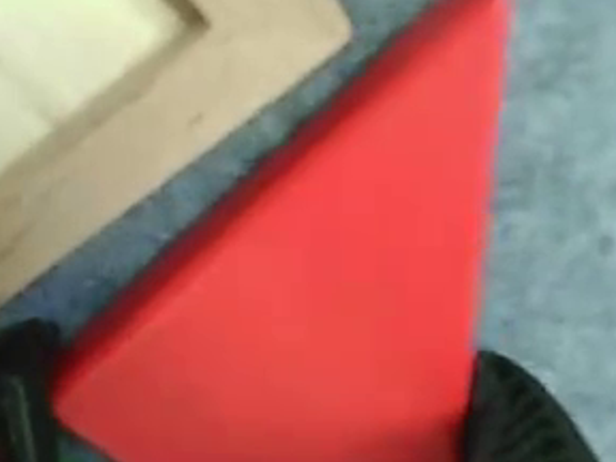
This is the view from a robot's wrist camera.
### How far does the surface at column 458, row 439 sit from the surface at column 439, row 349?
Just about 12 mm.

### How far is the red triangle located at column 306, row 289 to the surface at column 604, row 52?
That's roughly 34 mm.

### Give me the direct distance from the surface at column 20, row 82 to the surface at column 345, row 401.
Roughly 45 mm.

